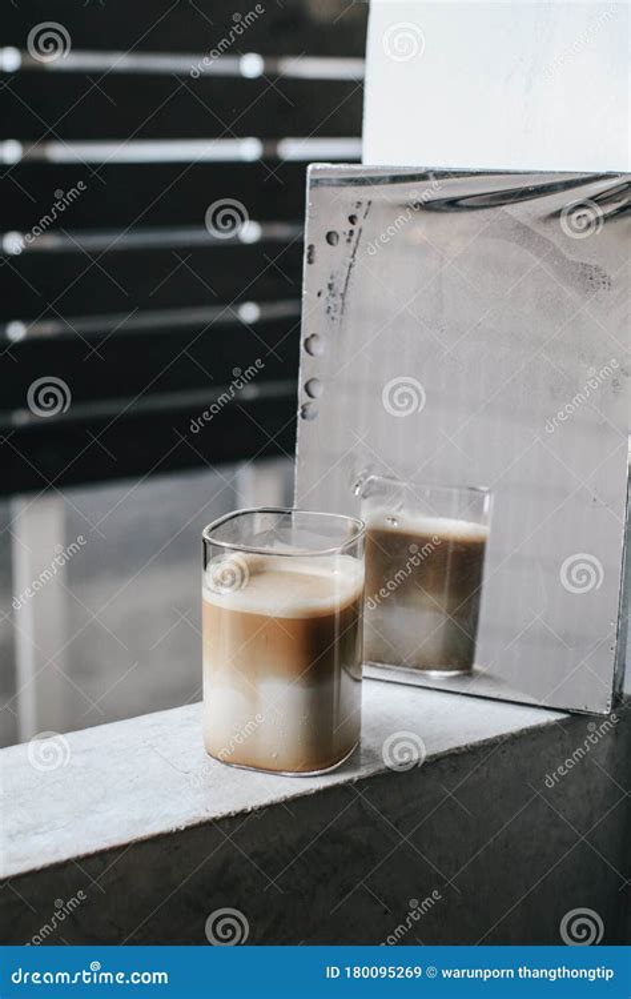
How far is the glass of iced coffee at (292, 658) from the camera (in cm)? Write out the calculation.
Edges: (282, 508), (282, 775)
Actual size ≈ 20.9 cm
Size in pixels = 775 - 508 = 267 px
Focal length ≈ 1170 px
Depth = focal length · actual size / size in pixels = 1170 · 20.9 / 267 = 91.6 cm
